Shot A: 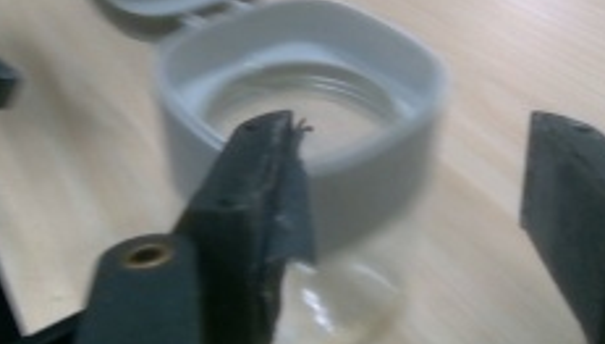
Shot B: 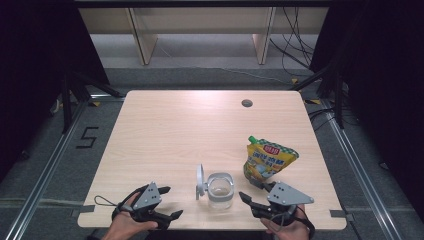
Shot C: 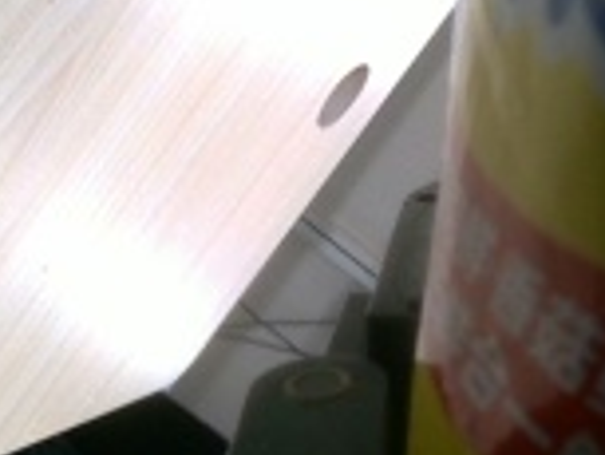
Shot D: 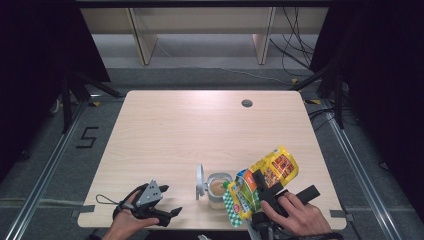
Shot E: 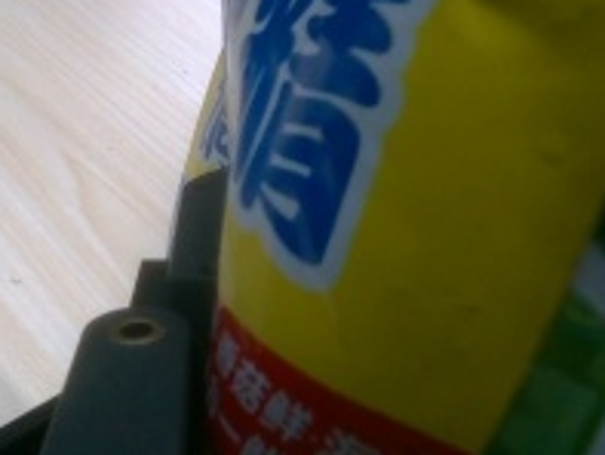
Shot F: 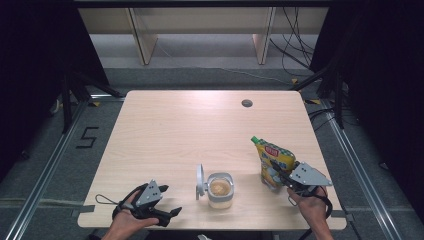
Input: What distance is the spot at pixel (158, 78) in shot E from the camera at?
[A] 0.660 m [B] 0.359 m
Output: [B] 0.359 m
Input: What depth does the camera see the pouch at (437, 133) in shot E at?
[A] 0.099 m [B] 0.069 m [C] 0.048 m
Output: [C] 0.048 m
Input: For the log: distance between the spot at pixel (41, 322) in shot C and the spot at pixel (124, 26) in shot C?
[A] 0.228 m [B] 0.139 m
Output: [B] 0.139 m
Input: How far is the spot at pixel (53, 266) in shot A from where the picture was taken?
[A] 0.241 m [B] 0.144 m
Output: [A] 0.241 m
